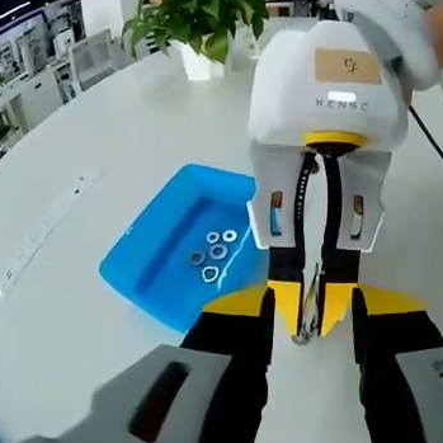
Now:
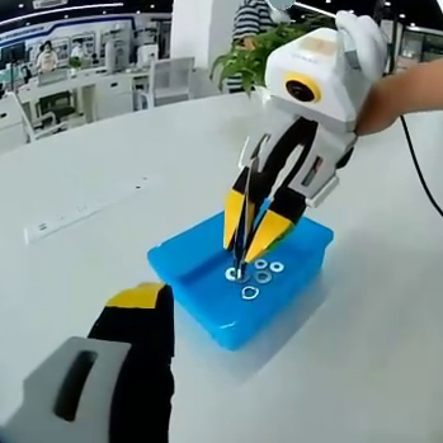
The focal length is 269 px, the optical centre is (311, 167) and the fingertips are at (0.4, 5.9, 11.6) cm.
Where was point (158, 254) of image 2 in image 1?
[109, 265]
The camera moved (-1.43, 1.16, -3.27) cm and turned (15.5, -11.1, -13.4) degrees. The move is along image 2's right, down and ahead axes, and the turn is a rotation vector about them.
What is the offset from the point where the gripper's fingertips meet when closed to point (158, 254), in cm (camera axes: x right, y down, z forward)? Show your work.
Match in image 1: (109, 265)
Lens distortion: too large to triangulate
Depth ≈ 22.7 cm
Right of the camera ≈ -15.4 cm
Down from the camera ≈ 8.7 cm
Offset = (right, down, depth) - fingertips = (-15.4, 8.7, 22.7) - (0.4, 5.9, 11.6) = (-15.8, 2.8, 11.1) cm
Between the fingers? no
